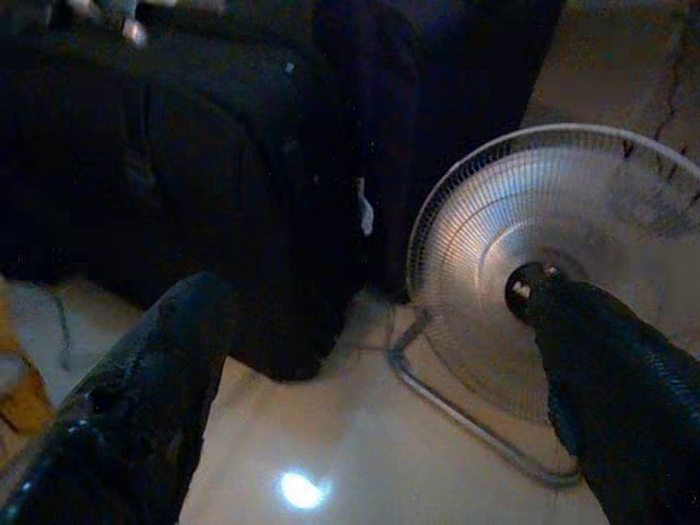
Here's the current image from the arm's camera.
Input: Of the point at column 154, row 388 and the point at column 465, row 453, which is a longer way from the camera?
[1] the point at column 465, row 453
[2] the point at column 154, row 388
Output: 1
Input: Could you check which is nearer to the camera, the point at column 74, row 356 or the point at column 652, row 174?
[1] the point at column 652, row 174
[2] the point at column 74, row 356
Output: 1
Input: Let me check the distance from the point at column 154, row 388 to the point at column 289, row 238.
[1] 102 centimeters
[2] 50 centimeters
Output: 2
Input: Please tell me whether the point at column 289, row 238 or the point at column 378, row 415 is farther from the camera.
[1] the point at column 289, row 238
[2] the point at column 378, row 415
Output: 2
